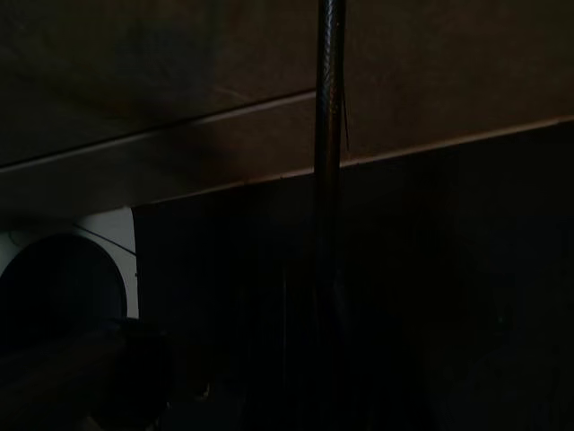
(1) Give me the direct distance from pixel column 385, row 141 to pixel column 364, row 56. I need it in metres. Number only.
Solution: 0.257
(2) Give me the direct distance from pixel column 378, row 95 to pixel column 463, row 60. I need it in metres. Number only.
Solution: 0.094
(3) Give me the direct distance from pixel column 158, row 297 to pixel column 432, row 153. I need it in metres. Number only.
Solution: 0.582
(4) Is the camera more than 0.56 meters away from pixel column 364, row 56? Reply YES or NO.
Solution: NO.
